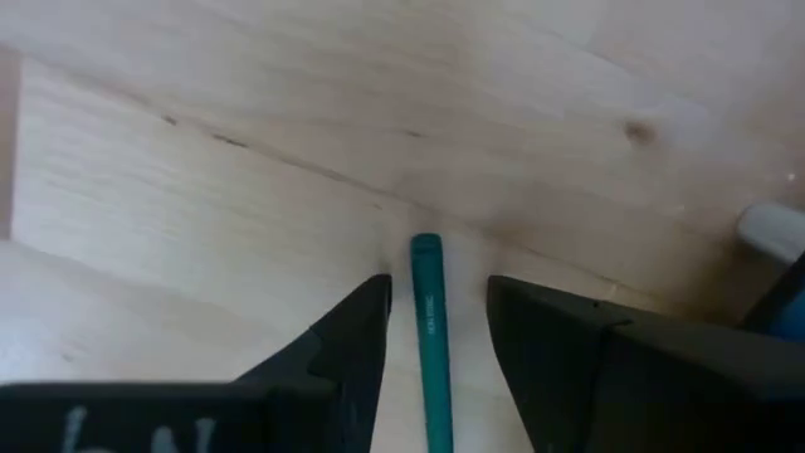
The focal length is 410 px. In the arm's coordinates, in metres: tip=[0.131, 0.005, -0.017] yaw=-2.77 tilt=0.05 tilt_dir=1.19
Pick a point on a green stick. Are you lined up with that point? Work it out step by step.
Green stick: at (429, 340)
Where the gripper would land: (444, 294)
Offset right in the picture ≈ -0.003 m
Offset up in the picture ≈ -0.012 m
Picture right, in the arm's axes = (cos(yaw), sin(yaw)) = (cos(-2.77), sin(-2.77)) = (-0.932, -0.363)
Picture up, in the arm's axes = (-sin(yaw), cos(yaw)) = (0.363, -0.932)
Move = offset right × picture right + offset up × picture up = -0.003 × (-0.932, -0.363) + (-0.012) × (0.363, -0.932) = (-0.002, 0.012) m
Target = tip + move = (0.131, 0.005) + (-0.002, 0.012) = (0.129, 0.017) m
Distance to move = √((-0.002)² + 0.012²) = 0.012 m
Lined up (within 0.02 m)? 0.012 < 0.02, so yes
